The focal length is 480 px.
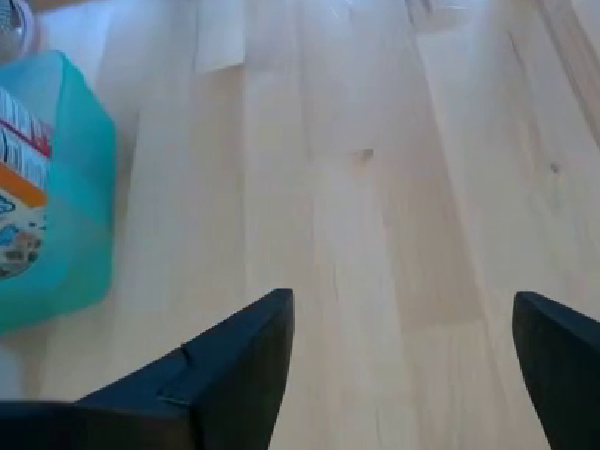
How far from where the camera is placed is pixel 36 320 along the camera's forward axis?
348 millimetres

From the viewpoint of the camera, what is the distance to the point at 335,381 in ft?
0.878

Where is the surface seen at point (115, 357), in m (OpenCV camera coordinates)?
(-0.116, 0.085, 0.319)

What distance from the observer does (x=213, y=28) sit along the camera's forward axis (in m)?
0.444

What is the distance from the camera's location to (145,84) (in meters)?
0.435

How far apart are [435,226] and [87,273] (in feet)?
0.735

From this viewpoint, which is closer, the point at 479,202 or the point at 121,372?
the point at 479,202

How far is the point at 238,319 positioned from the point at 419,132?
0.876ft

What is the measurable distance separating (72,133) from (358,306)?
0.234 m

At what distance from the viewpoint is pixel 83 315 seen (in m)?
0.343

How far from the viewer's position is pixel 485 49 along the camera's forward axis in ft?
1.118

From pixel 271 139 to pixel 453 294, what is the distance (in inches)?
7.01

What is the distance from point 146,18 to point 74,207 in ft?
0.787

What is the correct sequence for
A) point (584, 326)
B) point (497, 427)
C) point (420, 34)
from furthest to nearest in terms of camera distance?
point (420, 34)
point (497, 427)
point (584, 326)

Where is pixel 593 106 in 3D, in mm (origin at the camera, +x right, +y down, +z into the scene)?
(193, -78, 292)

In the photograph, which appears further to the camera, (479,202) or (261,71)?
(261,71)

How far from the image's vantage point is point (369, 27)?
38.7cm

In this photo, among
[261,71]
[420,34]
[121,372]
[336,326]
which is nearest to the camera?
[336,326]

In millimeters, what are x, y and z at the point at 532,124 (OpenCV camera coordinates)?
(155, -67, 300)

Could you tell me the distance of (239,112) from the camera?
1.263ft

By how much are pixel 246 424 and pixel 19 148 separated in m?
0.287

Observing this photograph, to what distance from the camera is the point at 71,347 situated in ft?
1.094
